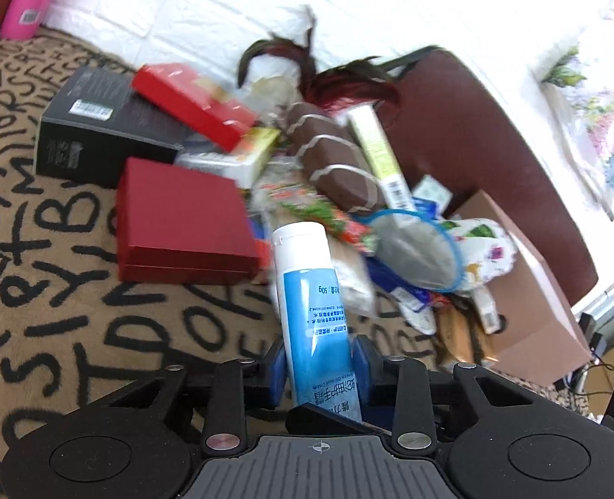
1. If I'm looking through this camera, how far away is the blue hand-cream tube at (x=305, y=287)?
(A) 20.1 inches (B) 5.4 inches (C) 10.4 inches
(B) 5.4 inches
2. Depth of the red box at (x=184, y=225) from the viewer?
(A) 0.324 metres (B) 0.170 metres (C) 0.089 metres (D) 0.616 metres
(B) 0.170 metres
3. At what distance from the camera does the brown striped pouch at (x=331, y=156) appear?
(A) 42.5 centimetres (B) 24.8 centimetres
(B) 24.8 centimetres
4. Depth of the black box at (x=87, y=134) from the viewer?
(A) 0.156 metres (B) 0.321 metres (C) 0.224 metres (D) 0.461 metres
(A) 0.156 metres
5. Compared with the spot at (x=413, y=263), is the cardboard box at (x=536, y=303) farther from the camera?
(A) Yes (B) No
(A) Yes
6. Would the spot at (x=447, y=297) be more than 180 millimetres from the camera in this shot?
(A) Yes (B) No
(A) Yes
